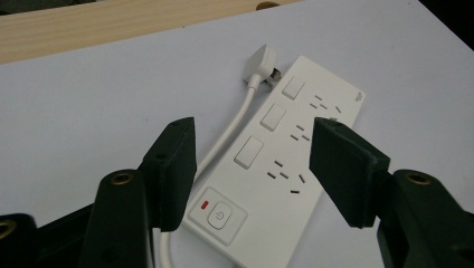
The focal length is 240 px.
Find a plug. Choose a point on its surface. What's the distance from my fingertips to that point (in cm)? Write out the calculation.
Where the fingertips would meet: at (258, 138), depth ≈ 11.2 cm
Plug: at (258, 69), depth ≈ 24.6 cm
Forward = object depth - fingertip depth = 24.6 - 11.2 = 13.4 cm
Right of the fingertips ≈ 1.2 cm
Down from the fingertips ≈ -6.7 cm
Total distance = √(forward² + right² + down²) = √(13.4² + 1.2² + (-6.7)²) = 15.0 cm
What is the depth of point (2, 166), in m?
0.196
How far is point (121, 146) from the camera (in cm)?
22.0
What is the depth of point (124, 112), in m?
0.235
